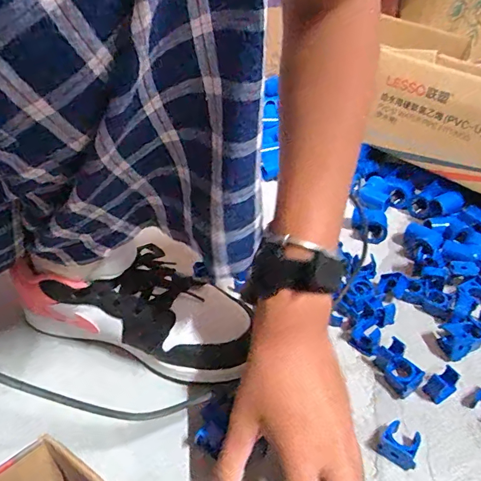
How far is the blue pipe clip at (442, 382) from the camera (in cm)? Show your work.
Opposite edges: (428, 398), (457, 372)
Real size ≈ 3.4 cm
Size in pixels = √((457 - 428)² + (398 - 372)²) = 39 px
Focal length ≈ 420 px
Distance = focal length · real size / size in pixels = 420 · 3.4 / 39 = 36.6 cm
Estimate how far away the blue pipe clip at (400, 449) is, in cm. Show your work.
Opposite edges: (375, 439), (416, 463)
Real size ≈ 3.7 cm
Size in pixels = √((416 - 375)² + (463 - 439)²) = 48 px
Distance = focal length · real size / size in pixels = 420 · 3.7 / 48 = 32.4 cm
